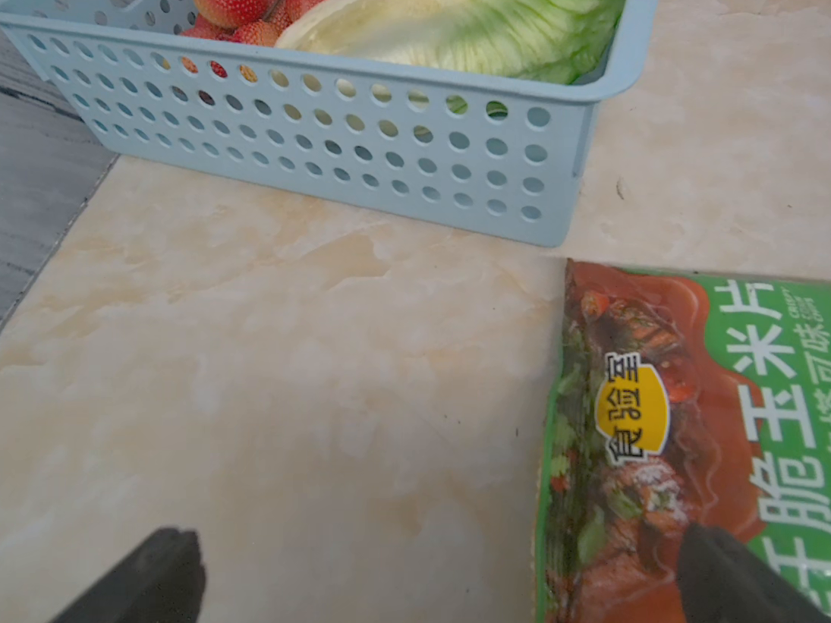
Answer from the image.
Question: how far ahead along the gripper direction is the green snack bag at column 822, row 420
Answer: For the fingertips to be even with the green snack bag, the arm must advance 0.040 metres.

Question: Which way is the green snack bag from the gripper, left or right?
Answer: To line up with the green snack bag, the gripper must shift right.

